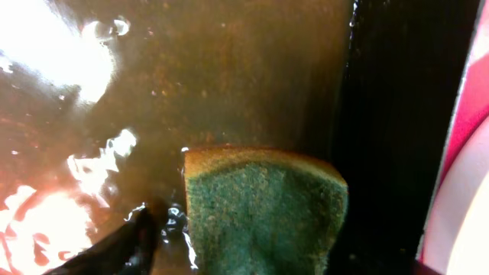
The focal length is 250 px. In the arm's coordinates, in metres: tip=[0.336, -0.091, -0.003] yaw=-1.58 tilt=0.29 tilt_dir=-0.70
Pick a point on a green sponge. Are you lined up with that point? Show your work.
Green sponge: at (263, 214)
Going straight down, the gripper lands at: (243, 225)
Gap right in the picture ≈ 0.005 m
Gap up in the picture ≈ 0.011 m
Picture right, in the arm's axes = (cos(yaw), sin(yaw)) = (cos(-1.58), sin(-1.58)) = (-0.009, -1.000)
Picture up, in the arm's axes = (-sin(yaw), cos(yaw)) = (1.000, -0.009)
Move = gap right * picture right + gap up * picture up = 0.005 * (-0.009, -1.000) + 0.011 * (1.000, -0.009) = (0.011, -0.005) m
Goal = tip + move = (0.336, -0.091) + (0.011, -0.005) = (0.347, -0.096) m
Distance to move = sqrt(0.011^2 + (-0.005)^2) = 0.012 m
Lined up (within 0.02 m)? 0.012 < 0.02, so yes
